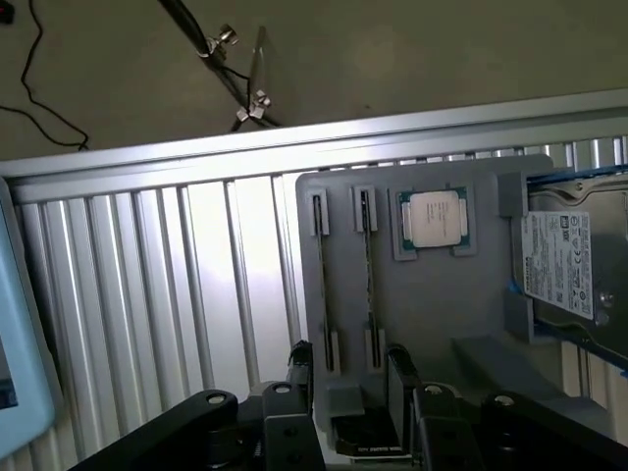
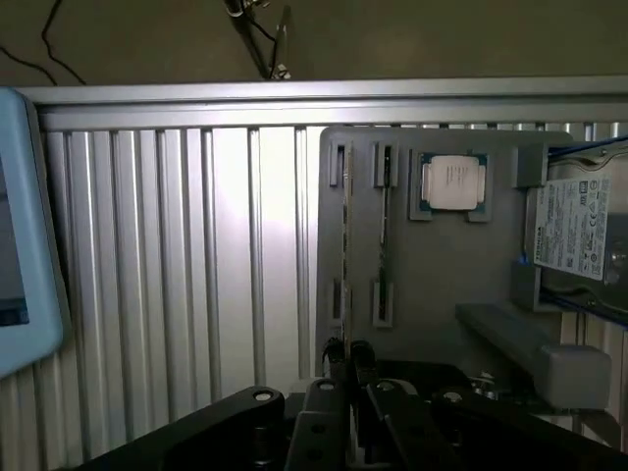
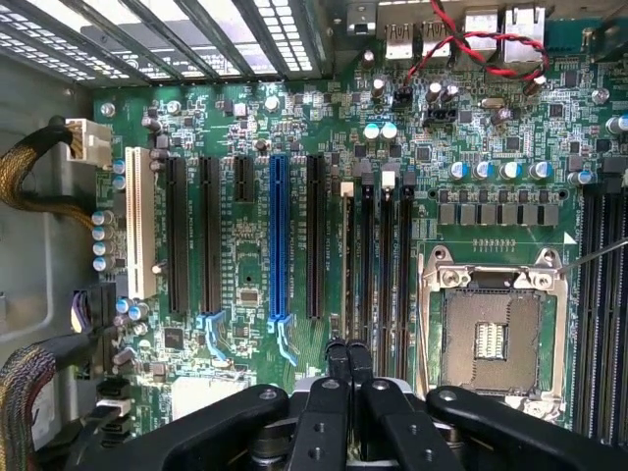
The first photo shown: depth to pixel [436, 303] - 31.1 cm
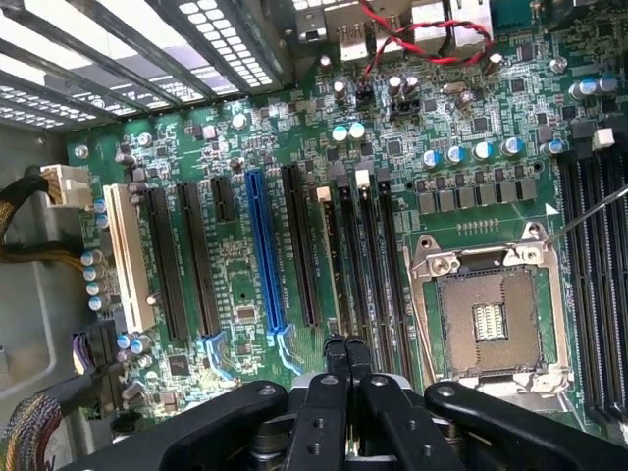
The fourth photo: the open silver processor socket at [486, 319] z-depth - 21.0 cm
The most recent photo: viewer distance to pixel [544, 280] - 20.5 cm
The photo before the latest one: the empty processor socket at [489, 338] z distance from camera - 20.9 cm
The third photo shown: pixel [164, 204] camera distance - 22.9 cm
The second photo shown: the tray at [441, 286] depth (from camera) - 31.8 cm
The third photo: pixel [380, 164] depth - 21.2 cm
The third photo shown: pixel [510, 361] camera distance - 20.8 cm
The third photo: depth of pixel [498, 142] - 20.4 cm
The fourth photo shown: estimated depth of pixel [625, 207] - 19.6 cm
